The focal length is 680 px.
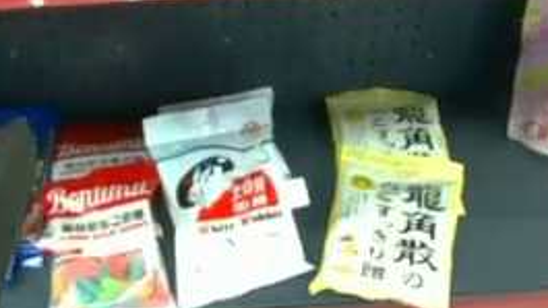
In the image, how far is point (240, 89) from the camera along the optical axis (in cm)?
83.6

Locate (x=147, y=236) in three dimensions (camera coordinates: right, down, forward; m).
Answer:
(-0.127, 0.084, 0.679)

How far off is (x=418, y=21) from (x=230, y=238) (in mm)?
338

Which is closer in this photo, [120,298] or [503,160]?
[120,298]

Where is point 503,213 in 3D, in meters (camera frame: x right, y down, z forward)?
(0.246, 0.065, 0.748)

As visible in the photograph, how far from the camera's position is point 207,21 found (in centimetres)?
77.2

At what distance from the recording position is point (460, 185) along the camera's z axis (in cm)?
74.5

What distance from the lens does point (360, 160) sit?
76.9cm

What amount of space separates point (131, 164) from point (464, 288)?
36.6 cm

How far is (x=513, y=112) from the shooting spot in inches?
31.73

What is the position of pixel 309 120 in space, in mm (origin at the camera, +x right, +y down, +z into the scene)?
(41, -39, 828)

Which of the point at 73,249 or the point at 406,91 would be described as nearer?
the point at 73,249

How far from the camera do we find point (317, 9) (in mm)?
775

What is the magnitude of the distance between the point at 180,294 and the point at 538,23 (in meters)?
0.471

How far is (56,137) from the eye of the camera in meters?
0.807

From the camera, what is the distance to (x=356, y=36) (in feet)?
2.637

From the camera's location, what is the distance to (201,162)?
2.375 feet

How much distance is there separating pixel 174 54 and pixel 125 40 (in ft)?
0.195

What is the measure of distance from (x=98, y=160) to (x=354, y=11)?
13.17 inches
